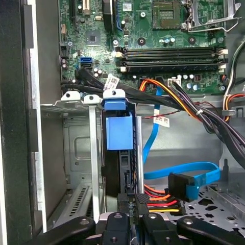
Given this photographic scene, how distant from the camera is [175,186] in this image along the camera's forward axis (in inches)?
4.87

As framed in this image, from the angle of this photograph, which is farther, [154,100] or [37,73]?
[154,100]

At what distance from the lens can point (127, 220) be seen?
10.8 cm

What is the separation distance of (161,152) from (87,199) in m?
0.14

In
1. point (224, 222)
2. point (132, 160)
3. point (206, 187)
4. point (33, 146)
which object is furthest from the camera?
point (206, 187)

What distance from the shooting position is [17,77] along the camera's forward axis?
0.465 ft

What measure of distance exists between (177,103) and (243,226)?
15.2cm

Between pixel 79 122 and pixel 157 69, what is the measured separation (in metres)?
0.14

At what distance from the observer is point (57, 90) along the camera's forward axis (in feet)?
0.88

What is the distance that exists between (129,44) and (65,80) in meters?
0.11

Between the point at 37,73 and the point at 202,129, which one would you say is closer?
the point at 37,73

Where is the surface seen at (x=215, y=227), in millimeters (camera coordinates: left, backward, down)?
(-47, -100, 52)

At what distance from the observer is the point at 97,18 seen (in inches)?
11.66

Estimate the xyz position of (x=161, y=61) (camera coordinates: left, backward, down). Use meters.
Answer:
(-0.057, -0.299, -0.089)

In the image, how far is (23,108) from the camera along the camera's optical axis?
0.14 metres

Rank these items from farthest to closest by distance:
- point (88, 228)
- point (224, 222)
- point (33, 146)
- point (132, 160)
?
point (224, 222)
point (132, 160)
point (33, 146)
point (88, 228)

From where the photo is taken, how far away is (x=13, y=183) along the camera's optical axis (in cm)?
14.3

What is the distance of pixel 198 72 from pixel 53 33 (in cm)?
21.3

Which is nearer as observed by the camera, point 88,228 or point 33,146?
point 88,228

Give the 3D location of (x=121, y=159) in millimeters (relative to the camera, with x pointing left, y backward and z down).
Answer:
(1, -167, 30)

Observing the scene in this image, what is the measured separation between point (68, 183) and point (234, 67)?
12.05 inches

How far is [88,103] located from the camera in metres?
0.16

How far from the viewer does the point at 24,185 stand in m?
0.14
